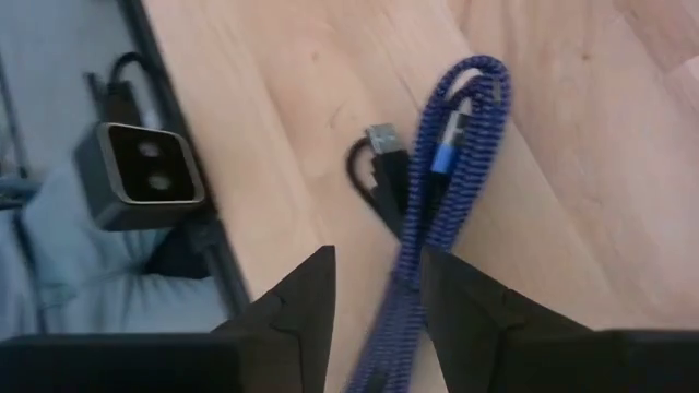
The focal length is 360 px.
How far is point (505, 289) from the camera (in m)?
0.076
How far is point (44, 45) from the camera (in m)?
0.262
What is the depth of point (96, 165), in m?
0.151
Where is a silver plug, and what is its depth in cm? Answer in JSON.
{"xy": [380, 139], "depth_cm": 14.5}
